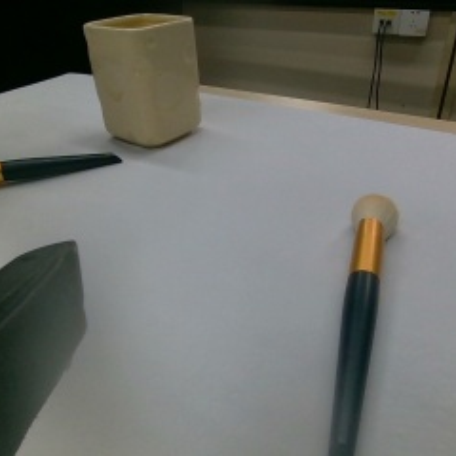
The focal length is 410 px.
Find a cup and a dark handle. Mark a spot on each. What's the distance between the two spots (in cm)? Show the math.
Cup: pixel (143, 52), depth ≈ 35.0 cm
Dark handle: pixel (27, 168), depth ≈ 34.5 cm
Offset in the image plane ≈ 13.8 cm
Depth offset = 35.0 - 34.5 = 0.5 cm
Straight-line distance = √(offset in the image plane² + depth offset²) = √(13.8² + 0.5²) = 13.8 cm
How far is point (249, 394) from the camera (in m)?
0.18
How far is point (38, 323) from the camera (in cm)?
7.1
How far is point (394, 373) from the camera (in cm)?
18.3
